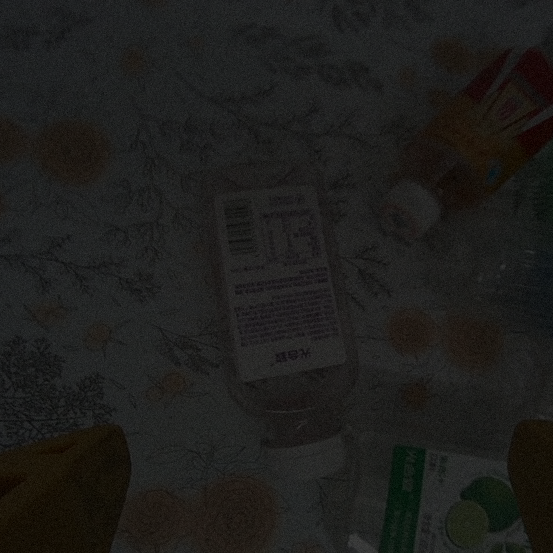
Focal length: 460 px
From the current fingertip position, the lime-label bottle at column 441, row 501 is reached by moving 61 mm right, 120 mm down and 82 mm forward.
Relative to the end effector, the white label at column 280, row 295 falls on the left.
